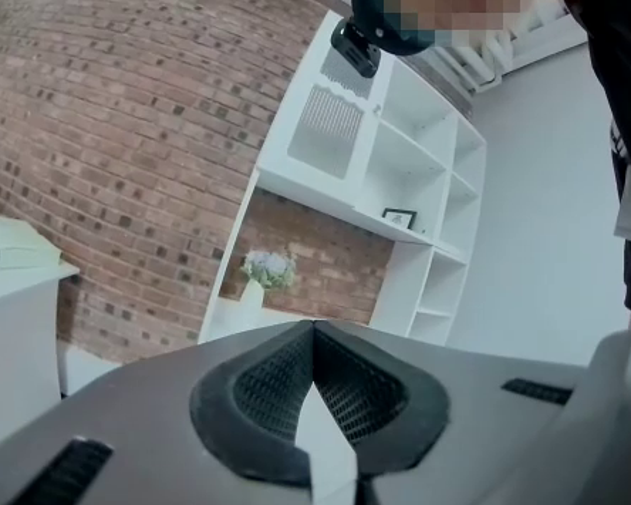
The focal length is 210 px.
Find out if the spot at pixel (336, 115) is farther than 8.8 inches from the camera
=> yes
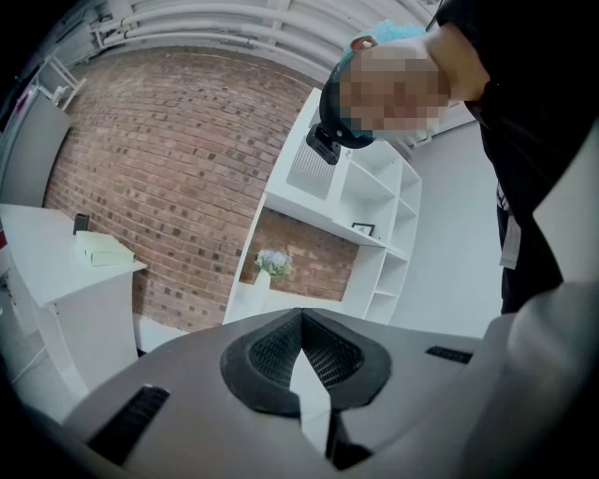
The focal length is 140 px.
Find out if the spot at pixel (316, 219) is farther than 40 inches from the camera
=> no
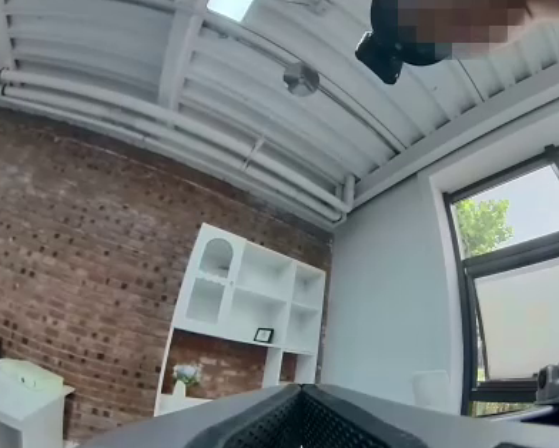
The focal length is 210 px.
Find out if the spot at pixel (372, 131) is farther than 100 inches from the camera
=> no
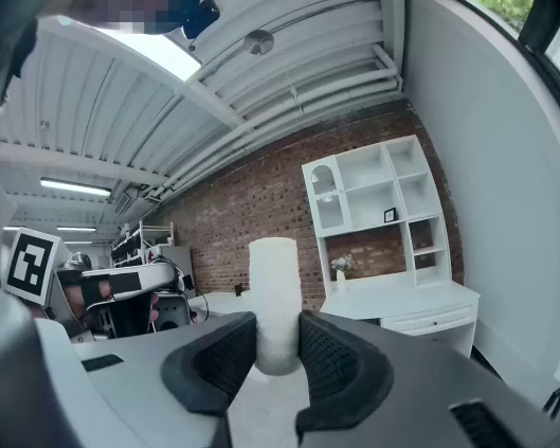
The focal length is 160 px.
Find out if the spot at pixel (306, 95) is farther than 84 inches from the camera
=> no
